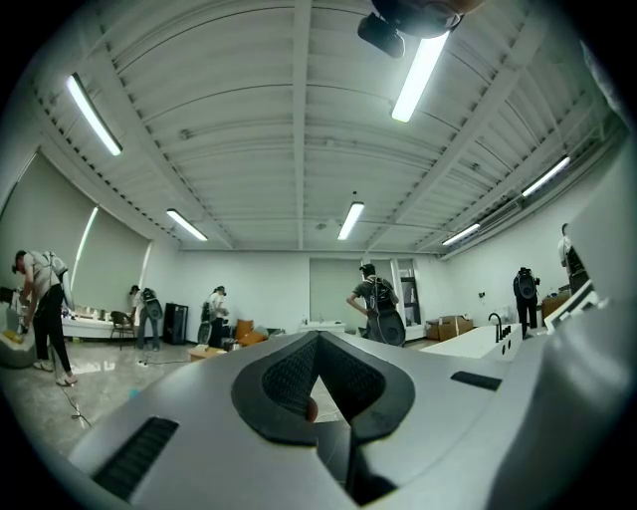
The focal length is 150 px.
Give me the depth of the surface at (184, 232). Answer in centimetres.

319 centimetres.

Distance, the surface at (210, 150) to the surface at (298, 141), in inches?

45 inches.

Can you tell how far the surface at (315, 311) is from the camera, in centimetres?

386 centimetres.

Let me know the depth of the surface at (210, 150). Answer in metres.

1.39 metres.

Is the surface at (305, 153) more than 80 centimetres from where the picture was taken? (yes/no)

Yes.

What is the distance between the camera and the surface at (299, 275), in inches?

158 inches.

